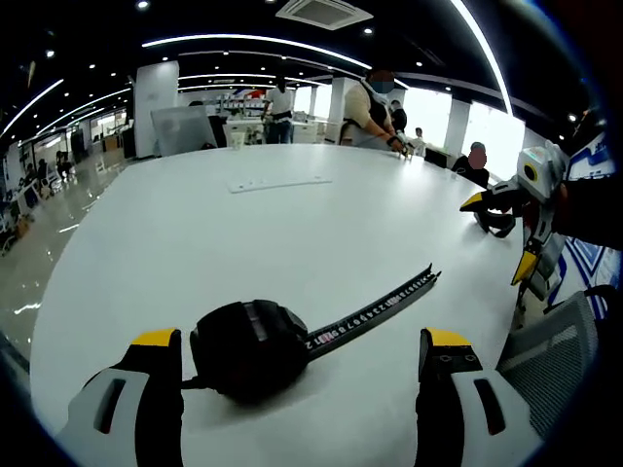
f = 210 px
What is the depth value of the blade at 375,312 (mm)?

It's about 222 millimetres away.

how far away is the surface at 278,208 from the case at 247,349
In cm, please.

My estimate is 35.0 centimetres.

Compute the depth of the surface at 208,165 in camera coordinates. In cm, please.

66.6 centimetres from the camera.

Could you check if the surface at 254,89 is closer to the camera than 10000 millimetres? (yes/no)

yes

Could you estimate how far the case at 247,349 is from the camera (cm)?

Maybe 10.1 centimetres.

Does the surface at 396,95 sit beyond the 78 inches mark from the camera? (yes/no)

yes

